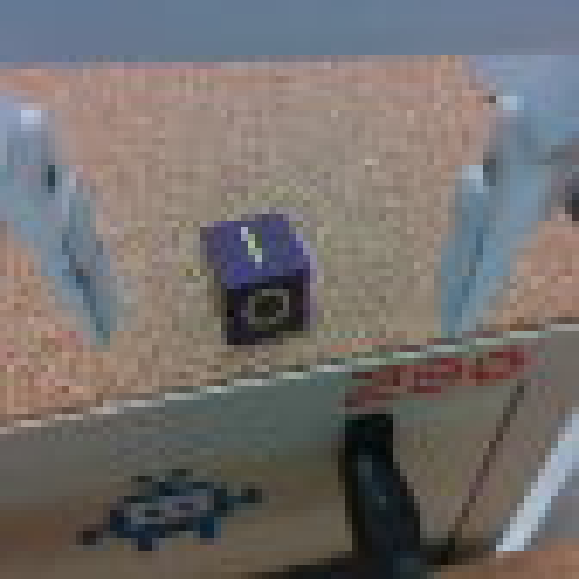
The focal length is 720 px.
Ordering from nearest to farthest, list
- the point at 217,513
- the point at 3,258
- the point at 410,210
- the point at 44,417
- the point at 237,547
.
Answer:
the point at 44,417, the point at 3,258, the point at 410,210, the point at 217,513, the point at 237,547

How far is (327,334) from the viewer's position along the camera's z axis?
0.970 ft

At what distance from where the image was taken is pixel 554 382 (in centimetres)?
33.6

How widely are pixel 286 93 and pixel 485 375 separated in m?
0.193

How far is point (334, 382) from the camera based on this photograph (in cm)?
29.7

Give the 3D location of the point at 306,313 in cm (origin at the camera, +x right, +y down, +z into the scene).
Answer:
(0.4, 0.9, 29.2)

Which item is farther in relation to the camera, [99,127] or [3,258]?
[99,127]

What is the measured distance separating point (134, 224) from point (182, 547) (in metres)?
0.177

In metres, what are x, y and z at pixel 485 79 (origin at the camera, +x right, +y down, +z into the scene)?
(0.199, -0.223, 0.767)

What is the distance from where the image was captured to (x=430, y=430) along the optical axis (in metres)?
0.350

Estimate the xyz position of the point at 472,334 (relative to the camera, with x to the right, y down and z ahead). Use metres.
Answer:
(0.072, 0.018, 0.299)

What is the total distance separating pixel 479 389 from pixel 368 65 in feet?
0.670

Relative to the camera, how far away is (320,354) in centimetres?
28.9

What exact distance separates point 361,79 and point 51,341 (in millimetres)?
231

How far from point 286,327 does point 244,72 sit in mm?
191

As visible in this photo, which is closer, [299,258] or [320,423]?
[299,258]

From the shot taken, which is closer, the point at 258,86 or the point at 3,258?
the point at 3,258

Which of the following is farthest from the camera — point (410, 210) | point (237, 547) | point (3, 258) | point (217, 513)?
point (237, 547)

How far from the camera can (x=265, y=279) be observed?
0.880 feet

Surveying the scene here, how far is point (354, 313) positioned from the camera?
0.302 m

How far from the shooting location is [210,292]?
11.74 inches

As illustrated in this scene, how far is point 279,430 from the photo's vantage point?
319 mm

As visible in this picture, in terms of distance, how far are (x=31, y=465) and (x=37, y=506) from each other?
1.51 inches
